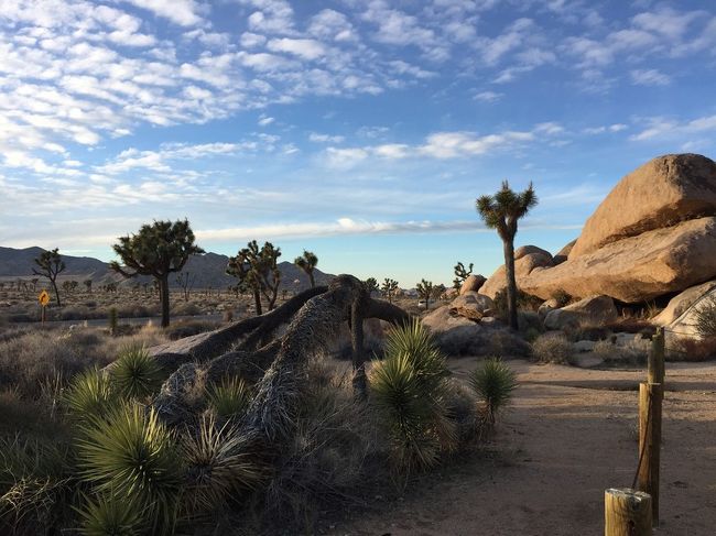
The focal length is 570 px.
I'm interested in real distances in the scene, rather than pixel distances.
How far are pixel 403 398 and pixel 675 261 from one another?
1944 centimetres

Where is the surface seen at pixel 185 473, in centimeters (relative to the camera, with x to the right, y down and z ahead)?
(-164, 196, 541)

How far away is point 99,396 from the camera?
748 cm

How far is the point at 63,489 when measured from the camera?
577 centimetres

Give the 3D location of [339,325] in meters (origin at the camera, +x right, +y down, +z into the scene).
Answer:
(-0.25, 0.79, 7.86)

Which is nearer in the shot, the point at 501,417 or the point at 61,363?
the point at 501,417

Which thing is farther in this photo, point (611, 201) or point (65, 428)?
point (611, 201)

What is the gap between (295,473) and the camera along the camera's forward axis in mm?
6277

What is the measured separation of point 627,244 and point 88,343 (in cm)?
2360

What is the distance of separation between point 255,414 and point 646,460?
3.99 meters

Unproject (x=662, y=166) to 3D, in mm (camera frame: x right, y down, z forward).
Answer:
(13683, -4553, 25516)

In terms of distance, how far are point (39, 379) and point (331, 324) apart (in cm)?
816

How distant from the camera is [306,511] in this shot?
19.7 ft

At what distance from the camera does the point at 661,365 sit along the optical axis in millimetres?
5781

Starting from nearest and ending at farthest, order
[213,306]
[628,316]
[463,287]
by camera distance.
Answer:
[628,316]
[463,287]
[213,306]

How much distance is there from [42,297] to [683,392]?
96.7ft

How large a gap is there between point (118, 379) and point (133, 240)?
2728cm

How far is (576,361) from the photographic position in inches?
731

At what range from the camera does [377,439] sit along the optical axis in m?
7.26

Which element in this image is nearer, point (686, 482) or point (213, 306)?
point (686, 482)

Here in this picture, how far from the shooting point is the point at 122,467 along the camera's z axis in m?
5.11

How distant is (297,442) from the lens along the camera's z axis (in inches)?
252

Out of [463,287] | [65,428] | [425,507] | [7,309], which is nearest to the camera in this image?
[425,507]
